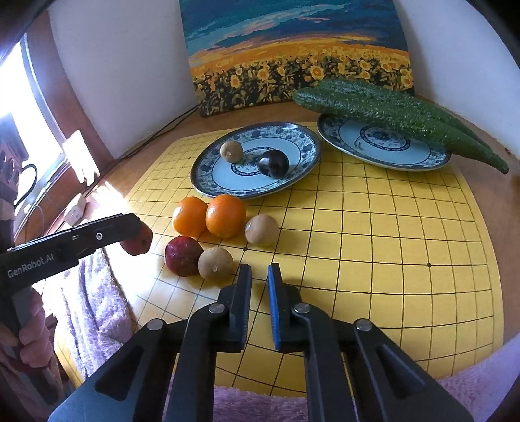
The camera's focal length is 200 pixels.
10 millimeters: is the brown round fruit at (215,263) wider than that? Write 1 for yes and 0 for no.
1

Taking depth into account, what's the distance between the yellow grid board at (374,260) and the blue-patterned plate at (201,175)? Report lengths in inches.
7.6 inches.

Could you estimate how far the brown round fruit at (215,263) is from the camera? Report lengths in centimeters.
12.5 centimeters.

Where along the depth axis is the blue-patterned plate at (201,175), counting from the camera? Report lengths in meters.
0.219 meters.

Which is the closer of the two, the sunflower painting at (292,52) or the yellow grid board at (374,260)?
The yellow grid board.

